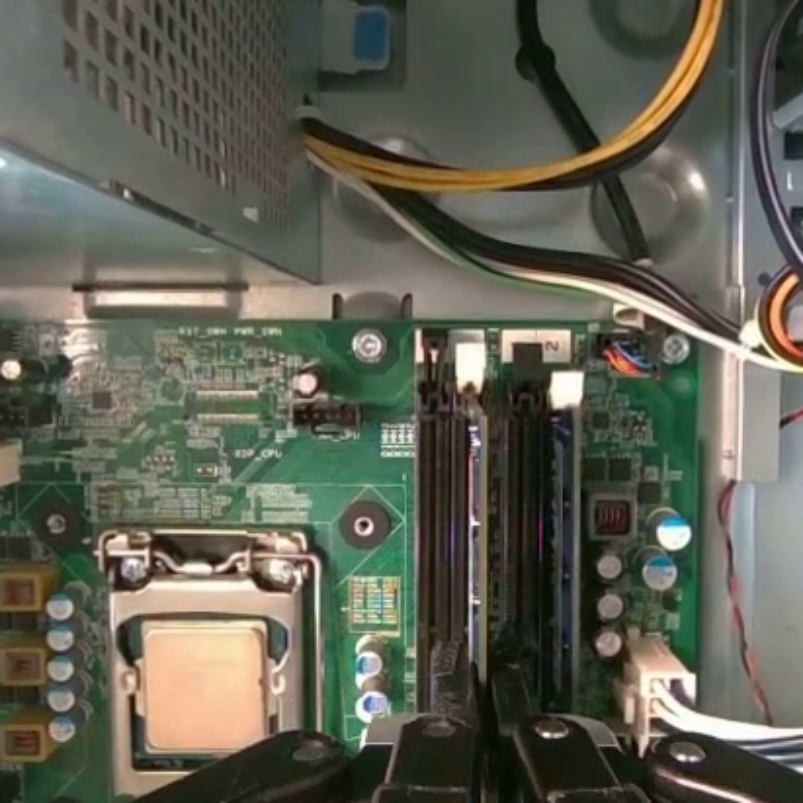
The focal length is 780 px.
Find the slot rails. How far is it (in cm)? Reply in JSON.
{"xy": [444, 518], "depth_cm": 17.2}
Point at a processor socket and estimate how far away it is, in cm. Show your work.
Location: (204, 676)
Edges: (109, 664), (320, 650)
Apparent size = sqrt((320 - 109)^2 + (664 - 650)^2) = 211 px
Real size: about 5.0 cm
Distance = focal length * real size / apparent size = 780 * 5.0 / 211 = 18.5 cm
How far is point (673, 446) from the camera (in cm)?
18.6
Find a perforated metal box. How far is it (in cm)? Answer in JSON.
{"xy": [104, 69], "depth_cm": 7.0}
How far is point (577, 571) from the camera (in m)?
0.169
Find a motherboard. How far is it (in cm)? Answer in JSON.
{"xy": [202, 422], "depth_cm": 18.7}
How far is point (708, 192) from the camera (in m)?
0.194
